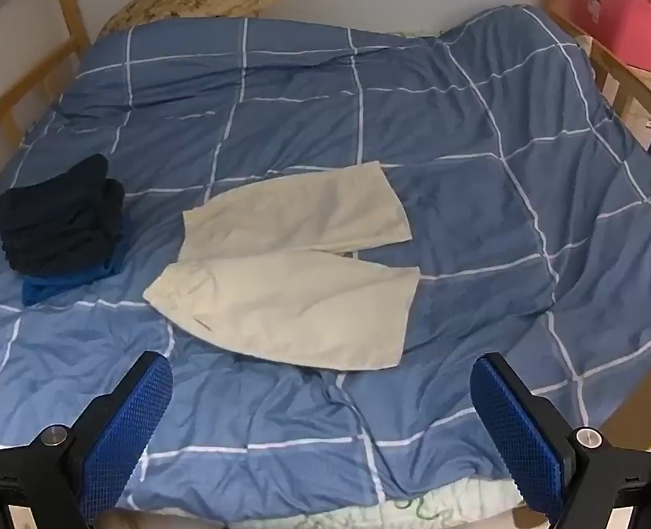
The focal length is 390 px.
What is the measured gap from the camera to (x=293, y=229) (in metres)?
0.676

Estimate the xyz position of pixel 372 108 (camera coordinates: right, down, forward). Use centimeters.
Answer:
(11.3, -37.1, 87.0)

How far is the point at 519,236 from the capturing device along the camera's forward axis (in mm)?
609

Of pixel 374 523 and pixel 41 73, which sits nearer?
pixel 374 523

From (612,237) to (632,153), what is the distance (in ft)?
0.966

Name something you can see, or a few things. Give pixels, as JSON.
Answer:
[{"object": "red panel", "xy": [631, 21]}]

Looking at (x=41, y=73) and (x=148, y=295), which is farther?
(x=41, y=73)

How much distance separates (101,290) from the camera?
609 millimetres

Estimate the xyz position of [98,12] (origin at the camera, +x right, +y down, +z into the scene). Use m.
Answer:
(-0.918, -0.996, 1.121)

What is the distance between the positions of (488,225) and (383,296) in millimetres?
249

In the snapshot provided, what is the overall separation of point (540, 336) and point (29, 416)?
2.452ft

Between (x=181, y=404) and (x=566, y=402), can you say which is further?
(x=181, y=404)

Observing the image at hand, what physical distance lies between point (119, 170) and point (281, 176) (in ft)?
1.304

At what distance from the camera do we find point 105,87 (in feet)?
2.966

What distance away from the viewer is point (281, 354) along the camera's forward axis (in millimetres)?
525

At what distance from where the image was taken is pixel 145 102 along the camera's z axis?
0.940 m

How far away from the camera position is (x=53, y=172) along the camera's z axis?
808 mm

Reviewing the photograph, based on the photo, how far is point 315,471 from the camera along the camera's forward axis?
420 millimetres
